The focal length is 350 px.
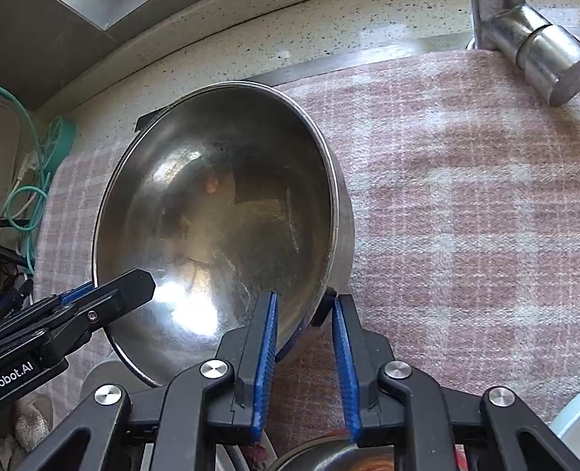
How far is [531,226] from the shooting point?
0.504 ft

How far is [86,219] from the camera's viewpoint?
35.3cm

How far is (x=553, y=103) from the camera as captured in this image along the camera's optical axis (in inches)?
5.62

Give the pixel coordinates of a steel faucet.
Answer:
[512, 17]

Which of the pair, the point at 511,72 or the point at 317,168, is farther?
the point at 511,72

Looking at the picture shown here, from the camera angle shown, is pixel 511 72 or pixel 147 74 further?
pixel 147 74

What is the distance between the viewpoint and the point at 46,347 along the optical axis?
11.0 cm

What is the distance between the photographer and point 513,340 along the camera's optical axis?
14.7 cm

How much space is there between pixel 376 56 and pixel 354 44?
0.105 ft

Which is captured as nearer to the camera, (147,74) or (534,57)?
(534,57)

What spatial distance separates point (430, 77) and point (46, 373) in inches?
10.39

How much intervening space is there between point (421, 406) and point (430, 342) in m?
0.12

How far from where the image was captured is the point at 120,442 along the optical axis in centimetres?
5.8

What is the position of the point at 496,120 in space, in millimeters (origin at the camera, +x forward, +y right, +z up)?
(170, 122, 66)

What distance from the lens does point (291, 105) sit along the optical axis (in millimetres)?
137

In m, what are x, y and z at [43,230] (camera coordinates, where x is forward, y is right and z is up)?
(0.403, -0.351, 0.002)

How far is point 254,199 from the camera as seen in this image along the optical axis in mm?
170

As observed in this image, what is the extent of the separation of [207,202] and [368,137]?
108mm
